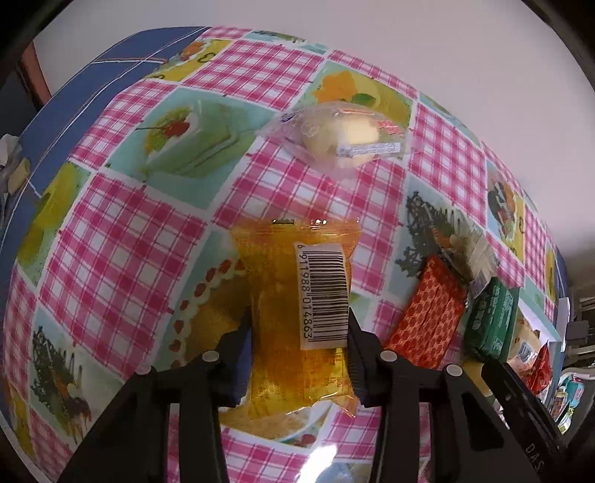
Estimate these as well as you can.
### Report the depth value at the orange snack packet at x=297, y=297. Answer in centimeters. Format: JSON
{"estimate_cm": 10}

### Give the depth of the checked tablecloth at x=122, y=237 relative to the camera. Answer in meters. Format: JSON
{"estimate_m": 0.13}

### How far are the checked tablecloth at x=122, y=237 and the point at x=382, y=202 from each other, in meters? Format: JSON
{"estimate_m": 0.20}

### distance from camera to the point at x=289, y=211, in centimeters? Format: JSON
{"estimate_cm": 15}

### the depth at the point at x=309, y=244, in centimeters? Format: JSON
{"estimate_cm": 11}

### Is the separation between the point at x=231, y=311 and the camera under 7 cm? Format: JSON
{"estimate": false}

